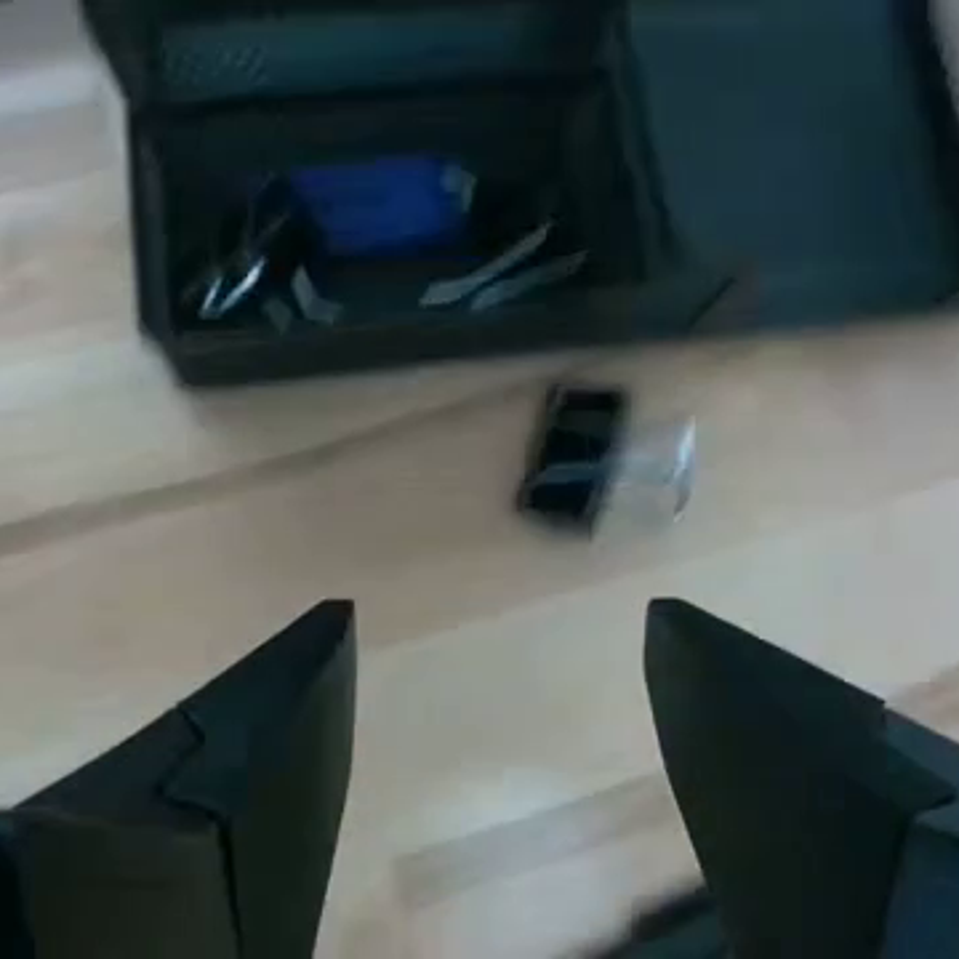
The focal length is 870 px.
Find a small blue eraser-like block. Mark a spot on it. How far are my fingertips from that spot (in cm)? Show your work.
Where the fingertips would meet: at (505, 639), depth ~ 11.0 cm
Small blue eraser-like block: at (384, 203), depth ~ 20.2 cm
Ahead = object depth - fingertip depth = 20.2 - 11.0 = 9.2 cm
Right of the fingertips ~ -2.0 cm
Down from the fingertips ~ -8.6 cm
Distance = sqrt(ahead**2 + right**2 + down**2) = sqrt(9.2**2 + (-2.0)**2 + (-8.6)**2) = 12.8 cm
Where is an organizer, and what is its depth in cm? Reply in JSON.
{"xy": [811, 161], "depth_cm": 22.4}
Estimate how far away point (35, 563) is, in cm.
19.5
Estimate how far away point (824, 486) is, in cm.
21.1
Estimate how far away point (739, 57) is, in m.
0.228
